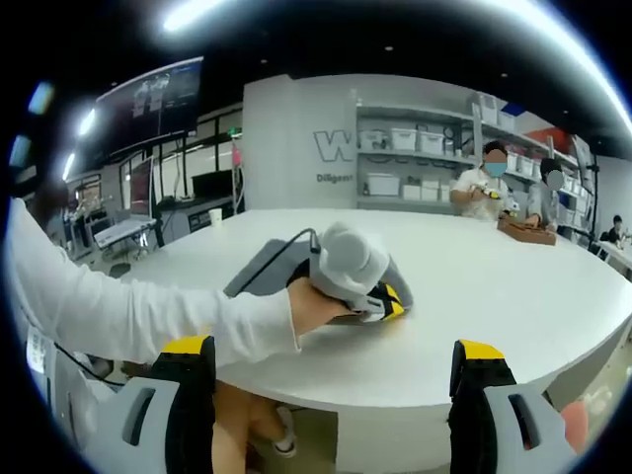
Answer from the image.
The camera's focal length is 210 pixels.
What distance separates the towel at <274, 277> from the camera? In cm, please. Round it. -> around 46 centimetres
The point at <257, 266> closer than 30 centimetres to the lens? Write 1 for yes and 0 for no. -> 0
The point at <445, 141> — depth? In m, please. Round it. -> around 2.38 metres
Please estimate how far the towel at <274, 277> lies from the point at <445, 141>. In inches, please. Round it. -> around 122 inches
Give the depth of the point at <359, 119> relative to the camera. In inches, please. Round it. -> around 98 inches
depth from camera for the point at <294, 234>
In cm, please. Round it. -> around 80 centimetres
